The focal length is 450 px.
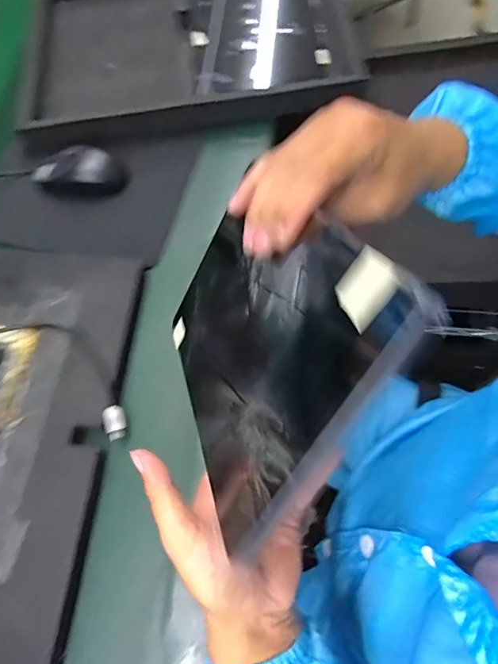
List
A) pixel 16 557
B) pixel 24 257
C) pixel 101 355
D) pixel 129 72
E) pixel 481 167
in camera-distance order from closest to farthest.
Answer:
pixel 481 167 < pixel 16 557 < pixel 101 355 < pixel 24 257 < pixel 129 72

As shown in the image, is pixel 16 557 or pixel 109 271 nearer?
pixel 16 557

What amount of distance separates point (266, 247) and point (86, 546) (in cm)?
30.7

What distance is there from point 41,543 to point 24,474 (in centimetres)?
6.3

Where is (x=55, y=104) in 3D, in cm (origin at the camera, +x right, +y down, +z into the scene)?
(-26.8, -31.4, 63.9)

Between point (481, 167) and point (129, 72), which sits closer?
point (481, 167)

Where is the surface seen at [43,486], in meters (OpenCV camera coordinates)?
(-0.185, 0.140, 0.394)

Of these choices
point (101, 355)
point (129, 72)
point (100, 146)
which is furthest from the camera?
point (129, 72)

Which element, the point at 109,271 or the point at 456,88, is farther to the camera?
the point at 109,271

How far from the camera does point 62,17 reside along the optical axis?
704 millimetres

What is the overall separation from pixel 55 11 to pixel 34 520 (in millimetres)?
736

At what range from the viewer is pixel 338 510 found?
0.487 metres

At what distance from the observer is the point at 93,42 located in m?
0.675

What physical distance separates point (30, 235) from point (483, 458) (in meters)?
0.547

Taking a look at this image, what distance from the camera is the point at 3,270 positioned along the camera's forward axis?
49.1 centimetres

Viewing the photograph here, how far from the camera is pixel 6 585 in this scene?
14.28 inches

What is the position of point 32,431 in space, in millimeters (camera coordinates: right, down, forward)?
(-204, 94, 416)

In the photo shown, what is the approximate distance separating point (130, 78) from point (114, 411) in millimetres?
459

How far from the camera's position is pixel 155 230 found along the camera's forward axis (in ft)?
1.921

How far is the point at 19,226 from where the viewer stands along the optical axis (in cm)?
55.4

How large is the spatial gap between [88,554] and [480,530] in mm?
317

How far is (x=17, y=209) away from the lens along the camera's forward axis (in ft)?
1.802

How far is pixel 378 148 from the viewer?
273 millimetres
